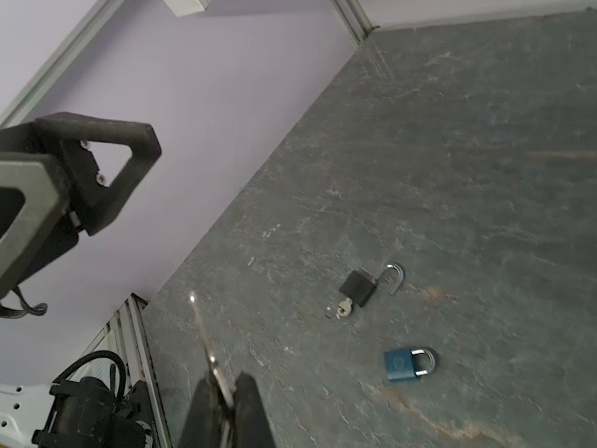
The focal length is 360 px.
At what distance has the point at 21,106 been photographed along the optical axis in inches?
19.41

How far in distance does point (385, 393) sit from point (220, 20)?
610 millimetres

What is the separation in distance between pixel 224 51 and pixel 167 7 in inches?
5.05

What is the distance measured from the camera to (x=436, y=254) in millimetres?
419

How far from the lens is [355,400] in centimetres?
38.4

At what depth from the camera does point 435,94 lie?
0.550m

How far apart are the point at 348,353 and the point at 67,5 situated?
2.046 feet

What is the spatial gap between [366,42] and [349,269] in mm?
481

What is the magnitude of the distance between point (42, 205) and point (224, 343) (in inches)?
17.33

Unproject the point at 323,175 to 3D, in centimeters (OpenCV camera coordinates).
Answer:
(3.5, -7.4, 59.1)

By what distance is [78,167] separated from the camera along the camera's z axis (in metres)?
0.174

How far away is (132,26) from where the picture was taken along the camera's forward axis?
56.1 centimetres

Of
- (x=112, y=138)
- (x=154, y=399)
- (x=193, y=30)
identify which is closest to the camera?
(x=112, y=138)

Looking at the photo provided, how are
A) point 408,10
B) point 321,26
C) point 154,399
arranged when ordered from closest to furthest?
point 154,399 → point 408,10 → point 321,26

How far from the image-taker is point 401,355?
373 mm

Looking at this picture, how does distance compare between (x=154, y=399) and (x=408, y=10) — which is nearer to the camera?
(x=154, y=399)

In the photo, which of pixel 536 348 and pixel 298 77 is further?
pixel 298 77

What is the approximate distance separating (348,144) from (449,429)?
1.252 feet

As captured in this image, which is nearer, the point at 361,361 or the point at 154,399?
the point at 361,361

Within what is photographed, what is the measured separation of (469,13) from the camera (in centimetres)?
60.5

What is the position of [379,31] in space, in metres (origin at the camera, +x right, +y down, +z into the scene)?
(0.152, -0.354, 0.731)

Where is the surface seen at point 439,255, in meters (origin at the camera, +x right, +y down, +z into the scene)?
(0.138, 0.028, 0.419)

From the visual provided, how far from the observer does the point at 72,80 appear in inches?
21.22
